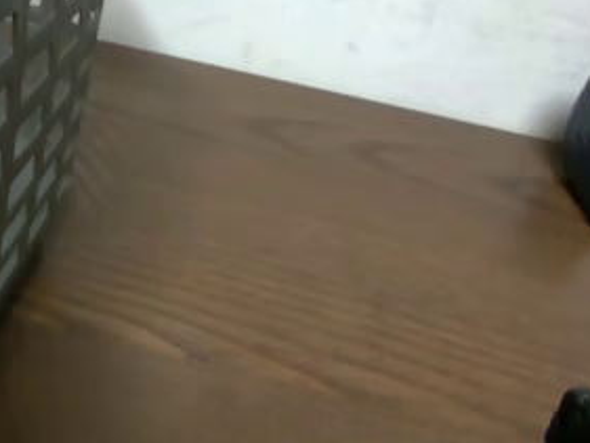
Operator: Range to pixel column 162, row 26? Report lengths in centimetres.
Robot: 60 cm
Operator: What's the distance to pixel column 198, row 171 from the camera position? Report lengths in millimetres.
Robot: 462 mm
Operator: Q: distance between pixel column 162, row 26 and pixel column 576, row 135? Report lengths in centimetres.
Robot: 36 cm
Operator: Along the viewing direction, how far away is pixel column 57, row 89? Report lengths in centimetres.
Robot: 24 cm
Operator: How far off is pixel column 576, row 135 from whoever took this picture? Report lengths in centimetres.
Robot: 55 cm
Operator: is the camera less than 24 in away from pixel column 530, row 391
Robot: Yes
